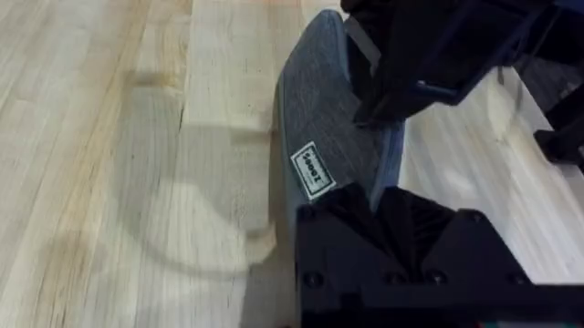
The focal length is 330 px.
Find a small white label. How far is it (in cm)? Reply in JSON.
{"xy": [317, 180], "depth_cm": 20.4}
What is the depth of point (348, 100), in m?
0.20
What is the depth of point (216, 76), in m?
0.34
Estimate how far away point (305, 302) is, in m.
0.12
